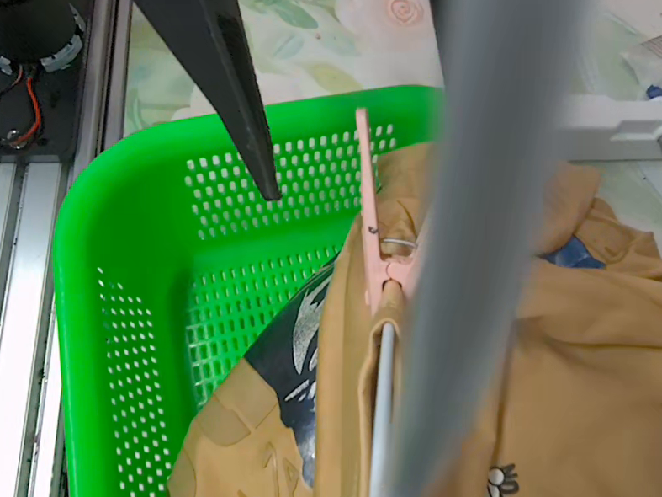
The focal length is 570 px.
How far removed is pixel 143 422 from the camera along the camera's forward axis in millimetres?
303

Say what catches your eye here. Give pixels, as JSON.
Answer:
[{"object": "white hanger", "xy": [383, 401]}]

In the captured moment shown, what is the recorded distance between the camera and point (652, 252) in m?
0.289

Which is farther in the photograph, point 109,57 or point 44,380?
point 109,57

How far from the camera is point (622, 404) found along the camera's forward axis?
0.257 metres

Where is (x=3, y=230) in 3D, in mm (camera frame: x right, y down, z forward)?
(-216, -12, 391)

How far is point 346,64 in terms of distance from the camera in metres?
0.471

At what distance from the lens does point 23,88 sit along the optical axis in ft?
1.358

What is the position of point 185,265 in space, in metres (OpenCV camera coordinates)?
(-0.095, 0.011, 0.382)

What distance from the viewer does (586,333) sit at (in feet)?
0.884

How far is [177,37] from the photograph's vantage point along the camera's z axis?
0.172 meters

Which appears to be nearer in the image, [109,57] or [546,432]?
[546,432]

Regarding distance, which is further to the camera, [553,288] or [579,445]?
[553,288]

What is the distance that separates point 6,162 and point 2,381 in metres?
0.142

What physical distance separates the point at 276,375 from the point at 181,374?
0.306 feet

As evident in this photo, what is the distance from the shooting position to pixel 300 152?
13.54 inches

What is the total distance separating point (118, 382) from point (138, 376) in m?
0.027

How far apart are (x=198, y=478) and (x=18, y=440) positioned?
13.3cm
